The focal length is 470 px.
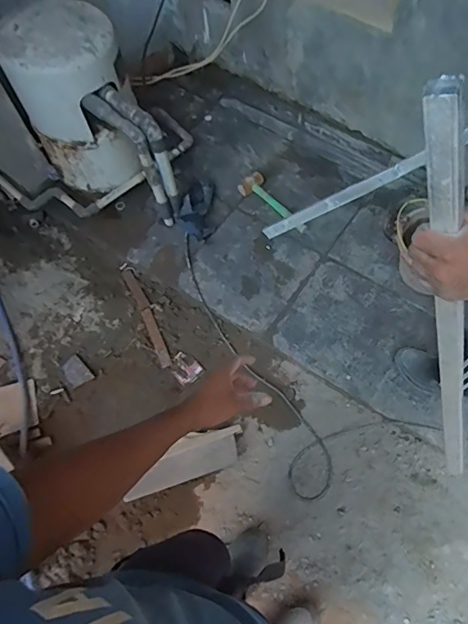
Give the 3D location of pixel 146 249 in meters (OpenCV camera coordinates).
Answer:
(-0.308, -0.224, 1.772)

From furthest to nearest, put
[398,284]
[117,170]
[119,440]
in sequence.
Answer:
[117,170] → [398,284] → [119,440]

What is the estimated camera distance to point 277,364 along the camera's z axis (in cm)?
155.0

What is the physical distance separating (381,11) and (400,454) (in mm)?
1364

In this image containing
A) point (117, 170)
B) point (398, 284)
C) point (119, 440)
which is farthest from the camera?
point (117, 170)

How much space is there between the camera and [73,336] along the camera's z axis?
5.568 ft

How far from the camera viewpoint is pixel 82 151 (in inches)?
66.15

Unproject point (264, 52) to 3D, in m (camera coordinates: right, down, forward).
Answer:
(0.127, -0.969, 1.783)

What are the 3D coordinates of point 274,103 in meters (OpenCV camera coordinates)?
(0.182, -0.871, 1.981)

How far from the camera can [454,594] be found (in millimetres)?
1198

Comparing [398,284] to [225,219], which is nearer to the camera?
[398,284]

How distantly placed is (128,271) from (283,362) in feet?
2.187

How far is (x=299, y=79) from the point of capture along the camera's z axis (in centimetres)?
180.2

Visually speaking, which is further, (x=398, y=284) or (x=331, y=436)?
(x=398, y=284)

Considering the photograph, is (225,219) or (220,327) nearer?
(220,327)

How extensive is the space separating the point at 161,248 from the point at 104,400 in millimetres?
569

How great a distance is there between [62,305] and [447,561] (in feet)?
4.858

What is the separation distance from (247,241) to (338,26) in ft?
2.546

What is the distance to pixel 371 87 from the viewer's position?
158.4cm

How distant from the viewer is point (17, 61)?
1.436 metres

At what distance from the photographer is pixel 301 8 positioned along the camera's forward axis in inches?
62.16

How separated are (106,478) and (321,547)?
1.029 meters

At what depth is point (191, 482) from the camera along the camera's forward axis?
1442 mm
